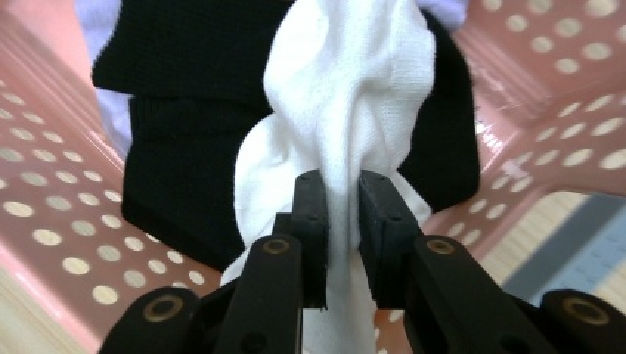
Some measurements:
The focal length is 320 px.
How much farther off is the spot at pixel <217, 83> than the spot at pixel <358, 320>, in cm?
~4.6 cm
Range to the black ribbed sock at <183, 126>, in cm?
~15.0 cm
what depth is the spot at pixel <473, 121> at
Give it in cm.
~15.7 cm
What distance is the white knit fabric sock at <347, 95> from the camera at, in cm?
~9.2 cm
